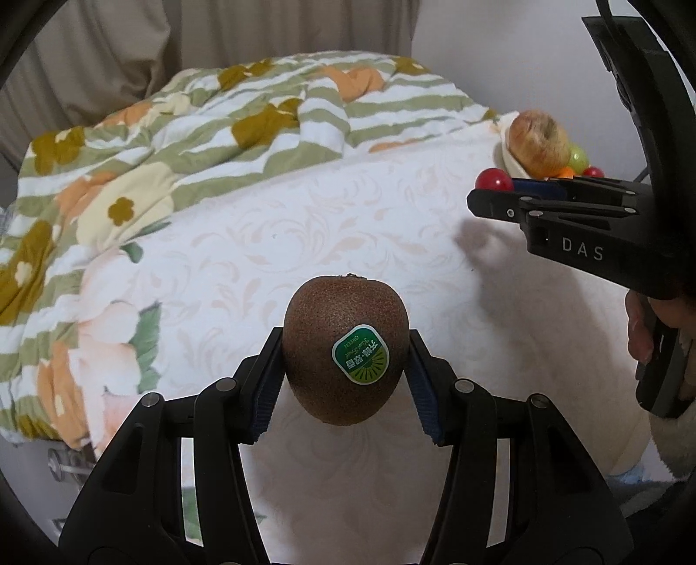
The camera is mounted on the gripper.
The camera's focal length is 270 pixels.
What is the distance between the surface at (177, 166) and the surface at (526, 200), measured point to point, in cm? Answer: 60.7 centimeters
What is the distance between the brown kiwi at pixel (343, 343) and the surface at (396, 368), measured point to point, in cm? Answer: 2.4 centimeters
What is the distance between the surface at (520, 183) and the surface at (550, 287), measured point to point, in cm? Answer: 10.4 centimeters
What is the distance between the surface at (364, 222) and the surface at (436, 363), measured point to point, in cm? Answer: 14.2 centimeters
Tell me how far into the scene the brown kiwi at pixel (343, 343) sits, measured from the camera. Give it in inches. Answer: 3.4 inches
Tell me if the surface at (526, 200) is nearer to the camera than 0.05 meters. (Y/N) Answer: N
